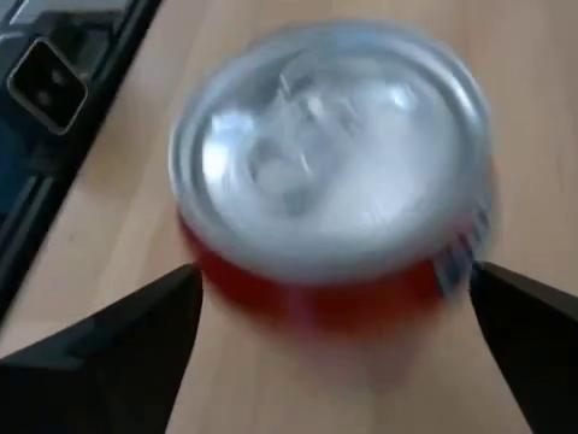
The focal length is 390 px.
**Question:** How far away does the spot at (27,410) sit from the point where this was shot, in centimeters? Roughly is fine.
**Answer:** ~5 centimeters

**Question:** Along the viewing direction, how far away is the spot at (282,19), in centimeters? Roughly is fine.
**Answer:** ~30 centimeters

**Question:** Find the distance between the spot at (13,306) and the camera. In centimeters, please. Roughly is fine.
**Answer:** ~21 centimeters

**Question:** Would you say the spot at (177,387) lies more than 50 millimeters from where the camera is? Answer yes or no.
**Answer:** yes

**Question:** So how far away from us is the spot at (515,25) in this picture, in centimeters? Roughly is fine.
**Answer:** ~25 centimeters

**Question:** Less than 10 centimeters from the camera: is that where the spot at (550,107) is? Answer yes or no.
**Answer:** no

